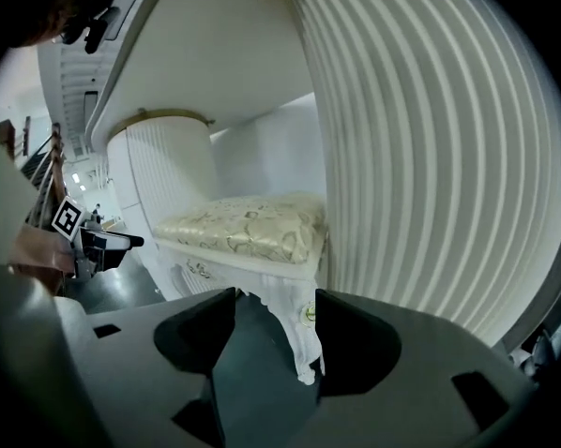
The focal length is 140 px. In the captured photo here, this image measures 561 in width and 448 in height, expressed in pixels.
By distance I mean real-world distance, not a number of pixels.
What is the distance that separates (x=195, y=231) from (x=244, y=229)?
0.08m

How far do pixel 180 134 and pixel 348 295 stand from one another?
52.3cm

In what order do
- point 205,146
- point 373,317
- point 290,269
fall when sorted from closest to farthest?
point 373,317 → point 290,269 → point 205,146

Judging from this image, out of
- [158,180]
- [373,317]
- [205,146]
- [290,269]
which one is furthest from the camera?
[205,146]

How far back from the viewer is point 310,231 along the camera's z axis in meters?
0.15

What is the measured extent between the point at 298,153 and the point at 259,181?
0.757 ft

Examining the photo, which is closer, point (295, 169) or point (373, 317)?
point (373, 317)

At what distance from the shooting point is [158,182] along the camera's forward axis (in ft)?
1.02

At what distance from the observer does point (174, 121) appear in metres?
0.30

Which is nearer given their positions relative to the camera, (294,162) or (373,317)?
(373,317)

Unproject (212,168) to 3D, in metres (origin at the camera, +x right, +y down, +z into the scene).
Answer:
(-0.245, -0.203, 0.461)

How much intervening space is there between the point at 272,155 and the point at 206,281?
1.821 feet

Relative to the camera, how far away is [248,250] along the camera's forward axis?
0.14 meters

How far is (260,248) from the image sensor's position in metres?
0.14

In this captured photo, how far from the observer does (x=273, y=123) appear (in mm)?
518

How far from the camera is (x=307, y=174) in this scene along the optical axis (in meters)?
0.56

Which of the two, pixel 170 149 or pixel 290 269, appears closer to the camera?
pixel 290 269

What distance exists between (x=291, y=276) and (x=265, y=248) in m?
0.04

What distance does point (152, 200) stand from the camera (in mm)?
310

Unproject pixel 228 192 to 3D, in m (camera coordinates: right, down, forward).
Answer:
(-0.296, -0.180, 0.766)

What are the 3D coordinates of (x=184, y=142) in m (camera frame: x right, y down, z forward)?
(-0.290, -0.249, 0.343)

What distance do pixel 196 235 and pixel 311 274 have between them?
0.15m

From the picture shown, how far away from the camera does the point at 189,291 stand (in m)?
0.33
